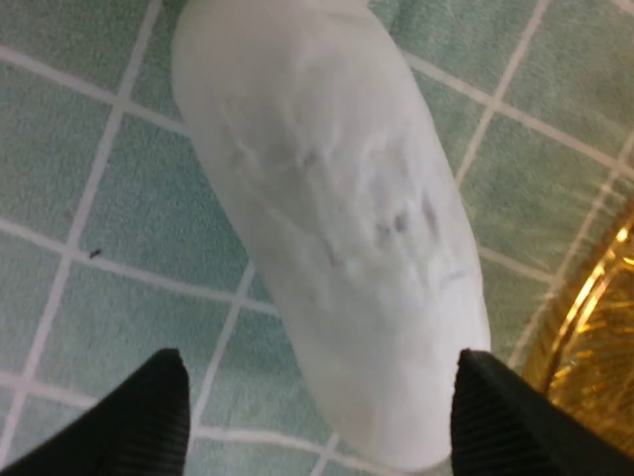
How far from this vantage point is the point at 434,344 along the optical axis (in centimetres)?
13.7

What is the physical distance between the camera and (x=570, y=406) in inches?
7.98

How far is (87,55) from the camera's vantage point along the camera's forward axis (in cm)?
14.4

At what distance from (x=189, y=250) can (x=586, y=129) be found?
12.1 centimetres

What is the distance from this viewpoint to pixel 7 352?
0.522 ft

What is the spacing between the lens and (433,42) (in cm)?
16.1

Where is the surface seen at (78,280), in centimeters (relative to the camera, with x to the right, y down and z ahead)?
(-6.3, 1.1, 15.8)

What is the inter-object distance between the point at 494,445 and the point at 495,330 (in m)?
0.10

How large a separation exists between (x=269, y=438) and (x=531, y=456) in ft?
0.38

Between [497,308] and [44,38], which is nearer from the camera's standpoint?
[44,38]

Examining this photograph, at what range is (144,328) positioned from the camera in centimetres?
16.5

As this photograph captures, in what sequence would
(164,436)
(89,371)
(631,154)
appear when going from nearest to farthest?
1. (164,436)
2. (89,371)
3. (631,154)

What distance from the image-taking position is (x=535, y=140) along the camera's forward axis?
176mm

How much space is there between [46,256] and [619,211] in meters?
0.17

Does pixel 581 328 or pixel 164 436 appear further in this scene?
pixel 581 328

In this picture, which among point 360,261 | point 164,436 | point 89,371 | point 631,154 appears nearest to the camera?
point 164,436

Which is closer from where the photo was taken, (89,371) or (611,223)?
(89,371)

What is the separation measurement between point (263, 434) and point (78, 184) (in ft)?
0.30

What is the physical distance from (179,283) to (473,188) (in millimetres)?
89

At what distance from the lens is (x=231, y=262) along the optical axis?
0.17 meters

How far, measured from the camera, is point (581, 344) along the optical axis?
0.20 meters

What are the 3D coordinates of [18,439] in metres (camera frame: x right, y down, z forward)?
(-0.084, 0.056, 0.167)

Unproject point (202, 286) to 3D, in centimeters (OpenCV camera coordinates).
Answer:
(-3.2, 1.4, 16.6)
